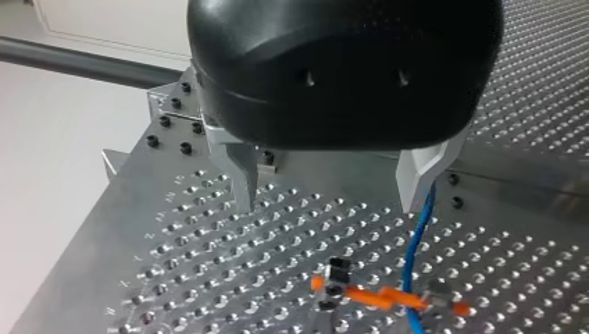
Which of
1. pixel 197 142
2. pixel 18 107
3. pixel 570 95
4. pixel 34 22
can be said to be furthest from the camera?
pixel 34 22

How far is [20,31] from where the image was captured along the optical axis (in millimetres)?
1712

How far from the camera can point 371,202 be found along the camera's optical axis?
35.8 cm

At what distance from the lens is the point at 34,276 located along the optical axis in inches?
39.99

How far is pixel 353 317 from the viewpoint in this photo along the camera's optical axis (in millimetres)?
282

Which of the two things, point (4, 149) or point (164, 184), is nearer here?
point (164, 184)

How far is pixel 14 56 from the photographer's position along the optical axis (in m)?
0.503

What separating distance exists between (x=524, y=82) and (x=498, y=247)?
30.2 cm

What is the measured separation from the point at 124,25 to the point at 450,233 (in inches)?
65.83

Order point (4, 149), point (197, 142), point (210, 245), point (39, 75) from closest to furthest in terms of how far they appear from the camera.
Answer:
point (210, 245)
point (197, 142)
point (4, 149)
point (39, 75)

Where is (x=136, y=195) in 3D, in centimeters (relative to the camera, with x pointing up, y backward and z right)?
(-1.2, -32.9, -12.6)

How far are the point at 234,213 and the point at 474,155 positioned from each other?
0.251 meters

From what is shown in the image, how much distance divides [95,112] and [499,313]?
1.432 metres

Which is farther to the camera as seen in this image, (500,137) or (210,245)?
(500,137)

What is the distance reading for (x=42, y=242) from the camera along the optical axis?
1075mm

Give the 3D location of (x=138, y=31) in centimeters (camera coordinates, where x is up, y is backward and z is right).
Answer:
(58.6, -167.2, -63.5)

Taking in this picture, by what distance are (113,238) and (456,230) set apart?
26.6cm

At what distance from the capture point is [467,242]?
34.1 cm

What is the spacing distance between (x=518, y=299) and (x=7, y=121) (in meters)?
1.525

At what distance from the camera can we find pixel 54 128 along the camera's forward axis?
1.348 metres

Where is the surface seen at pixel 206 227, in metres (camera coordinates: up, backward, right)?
(-0.035, -0.316, -0.070)

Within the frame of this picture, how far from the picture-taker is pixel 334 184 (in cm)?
36.8
